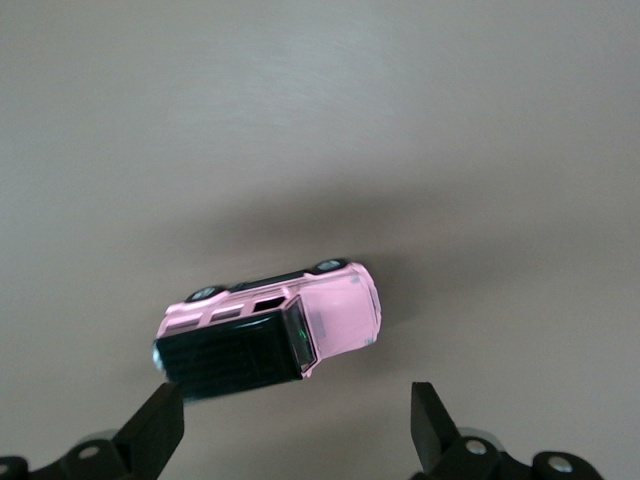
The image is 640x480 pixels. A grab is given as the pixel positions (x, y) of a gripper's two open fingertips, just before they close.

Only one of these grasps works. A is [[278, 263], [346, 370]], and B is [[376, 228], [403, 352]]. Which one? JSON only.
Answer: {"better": "A", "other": "slips"}

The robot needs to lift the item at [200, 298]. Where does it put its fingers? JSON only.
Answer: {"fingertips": [[248, 252], [285, 390]]}

